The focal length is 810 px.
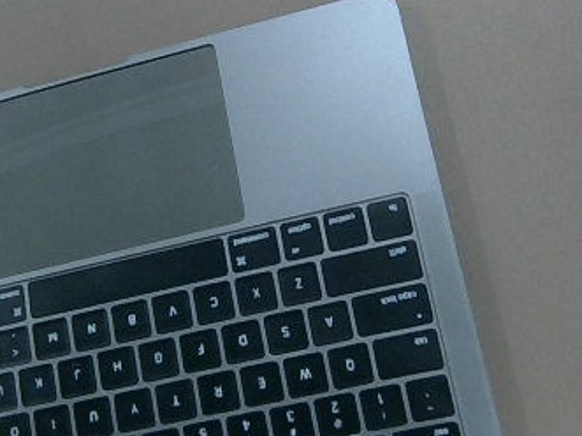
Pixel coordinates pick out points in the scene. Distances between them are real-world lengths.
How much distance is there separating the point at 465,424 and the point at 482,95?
0.14 meters

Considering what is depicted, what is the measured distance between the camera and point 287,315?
0.34 metres

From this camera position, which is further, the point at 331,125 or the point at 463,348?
the point at 331,125

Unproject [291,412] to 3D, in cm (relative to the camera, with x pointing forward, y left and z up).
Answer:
(33.6, 0.0, -8.0)

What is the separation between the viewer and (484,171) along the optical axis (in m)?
0.34

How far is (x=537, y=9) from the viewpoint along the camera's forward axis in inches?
13.84

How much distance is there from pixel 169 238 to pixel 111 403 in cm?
7.5

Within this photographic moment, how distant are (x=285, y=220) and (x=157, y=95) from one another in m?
0.09

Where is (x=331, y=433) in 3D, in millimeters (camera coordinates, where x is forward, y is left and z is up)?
(331, -16, -87)

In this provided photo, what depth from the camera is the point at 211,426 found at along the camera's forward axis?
0.34m

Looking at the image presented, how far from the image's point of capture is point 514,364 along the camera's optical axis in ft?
1.08

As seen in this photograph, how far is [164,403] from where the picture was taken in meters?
0.35

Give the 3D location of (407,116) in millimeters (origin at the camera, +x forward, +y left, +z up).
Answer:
(346, -49, 43)

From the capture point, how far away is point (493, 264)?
0.34 m

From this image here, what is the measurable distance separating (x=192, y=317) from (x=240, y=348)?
0.03m

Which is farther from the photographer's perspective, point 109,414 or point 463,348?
point 109,414

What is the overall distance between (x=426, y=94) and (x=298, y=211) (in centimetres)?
7.7

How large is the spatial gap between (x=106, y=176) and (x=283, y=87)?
91 millimetres

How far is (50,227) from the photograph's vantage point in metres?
0.37

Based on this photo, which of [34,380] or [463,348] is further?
[34,380]

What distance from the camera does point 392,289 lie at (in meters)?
0.34
